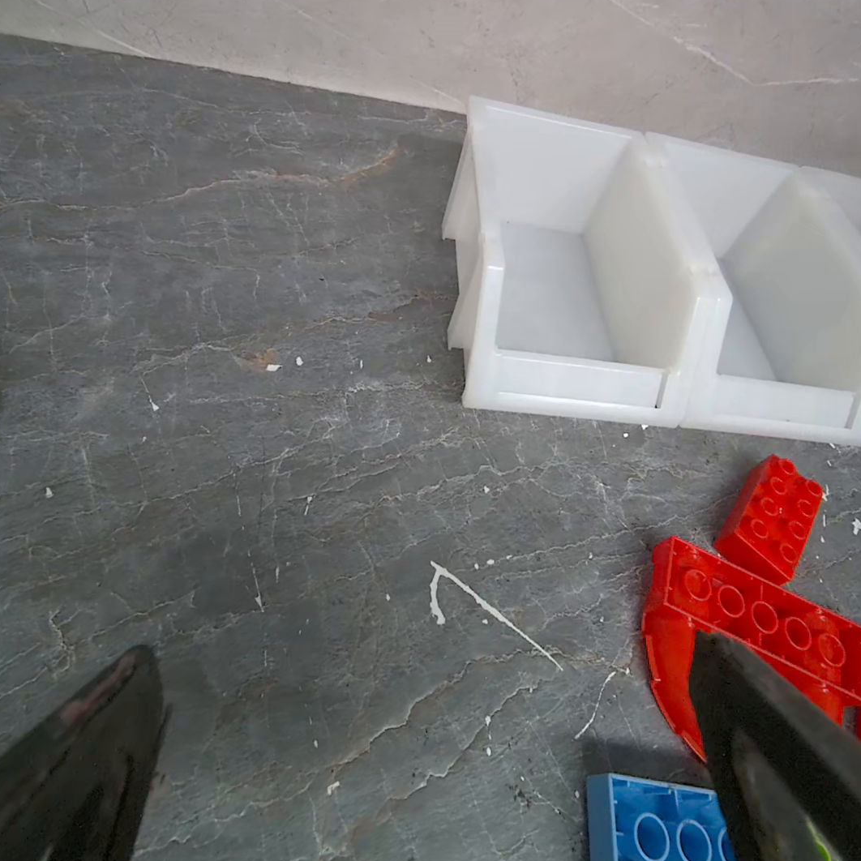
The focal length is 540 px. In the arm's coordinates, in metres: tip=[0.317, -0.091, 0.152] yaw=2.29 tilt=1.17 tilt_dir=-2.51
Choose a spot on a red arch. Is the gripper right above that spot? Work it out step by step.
Red arch: pixel (752, 611)
Going straight down, the gripper lands at: (355, 781)
Error right in the picture ≈ 0.175 m
Error up in the picture ≈ 0.059 m
Picture right, in the arm's axes = (cos(yaw), sin(yaw)) = (cos(2.29), sin(2.29)) = (-0.659, 0.752)
Picture up, in the arm's axes = (-sin(yaw), cos(yaw)) = (-0.752, -0.659)
Move = error right * picture right + error up * picture up = 0.175 * (-0.659, 0.752) + 0.059 * (-0.752, -0.659) = (-0.160, 0.093) m
Target = tip + move = (0.317, -0.091) + (-0.160, 0.093) = (0.157, 0.002) m
Length of the move = sqrt((-0.160)^2 + 0.093^2) = 0.185 m
Lined up (within 0.02 m)? 0.185 >= 0.02, so no
